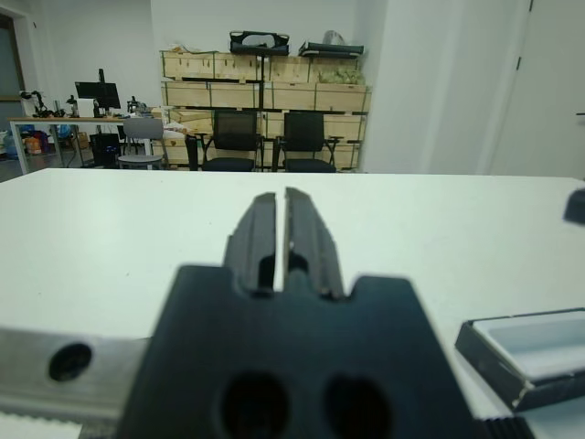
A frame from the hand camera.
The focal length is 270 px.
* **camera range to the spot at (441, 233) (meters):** 0.38
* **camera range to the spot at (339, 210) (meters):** 0.45
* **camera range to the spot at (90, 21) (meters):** 3.54
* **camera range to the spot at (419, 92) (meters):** 2.37
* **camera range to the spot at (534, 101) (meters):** 1.96
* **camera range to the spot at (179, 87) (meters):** 2.80
